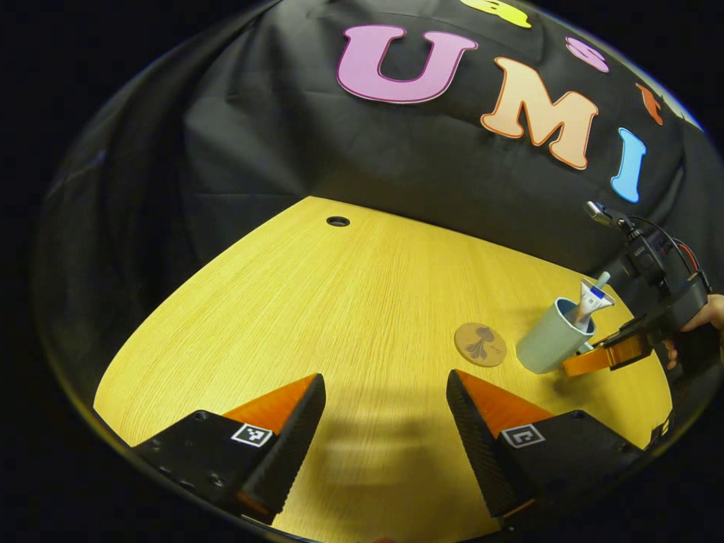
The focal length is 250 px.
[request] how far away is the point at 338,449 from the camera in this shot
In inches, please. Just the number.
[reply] 6.2
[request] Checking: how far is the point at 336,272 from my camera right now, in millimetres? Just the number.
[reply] 373
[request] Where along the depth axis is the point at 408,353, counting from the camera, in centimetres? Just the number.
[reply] 26.4
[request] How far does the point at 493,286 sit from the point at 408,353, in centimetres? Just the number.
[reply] 26.2
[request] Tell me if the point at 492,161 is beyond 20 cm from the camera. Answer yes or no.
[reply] yes
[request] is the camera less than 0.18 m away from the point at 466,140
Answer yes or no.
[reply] no
